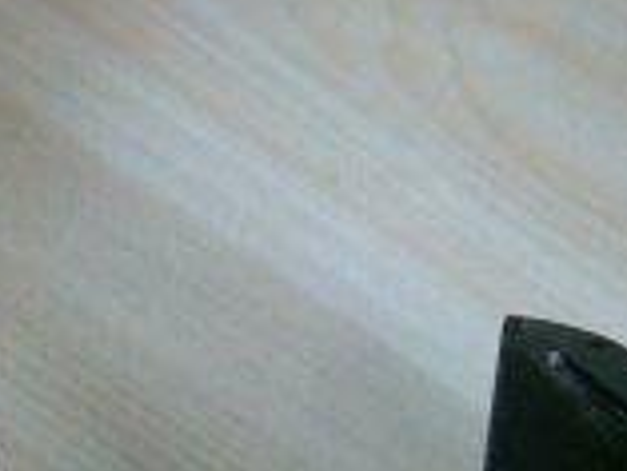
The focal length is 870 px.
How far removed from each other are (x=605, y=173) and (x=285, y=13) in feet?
0.236

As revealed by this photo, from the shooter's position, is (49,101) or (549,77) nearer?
(49,101)

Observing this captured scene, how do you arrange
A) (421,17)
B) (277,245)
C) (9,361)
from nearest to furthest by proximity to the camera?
(9,361) → (277,245) → (421,17)

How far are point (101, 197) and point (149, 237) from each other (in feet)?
0.039

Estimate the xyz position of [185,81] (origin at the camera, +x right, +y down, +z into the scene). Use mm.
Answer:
(-26, -30, 174)

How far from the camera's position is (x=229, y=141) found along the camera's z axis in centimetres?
17.1

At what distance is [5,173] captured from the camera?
158 mm

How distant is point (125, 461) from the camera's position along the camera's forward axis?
14.2 centimetres

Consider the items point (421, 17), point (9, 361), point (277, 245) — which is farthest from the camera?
point (421, 17)

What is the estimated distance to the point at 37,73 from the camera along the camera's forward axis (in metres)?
0.167

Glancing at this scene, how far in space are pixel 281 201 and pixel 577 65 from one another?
7.2cm

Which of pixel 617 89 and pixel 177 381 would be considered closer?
pixel 177 381

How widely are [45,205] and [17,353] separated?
0.029m

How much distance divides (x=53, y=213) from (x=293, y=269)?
0.046 m

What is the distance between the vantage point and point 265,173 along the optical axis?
0.559 feet

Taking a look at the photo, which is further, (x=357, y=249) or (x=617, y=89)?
(x=617, y=89)

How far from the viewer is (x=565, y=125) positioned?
191 millimetres

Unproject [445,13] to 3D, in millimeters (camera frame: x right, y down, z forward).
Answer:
(26, -46, 195)

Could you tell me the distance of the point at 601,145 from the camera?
19.0 centimetres

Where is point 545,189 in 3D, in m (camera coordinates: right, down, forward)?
(0.044, -0.009, 0.183)

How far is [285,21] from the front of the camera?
0.607ft

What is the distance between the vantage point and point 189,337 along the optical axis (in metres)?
0.154

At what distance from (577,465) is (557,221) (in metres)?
0.102
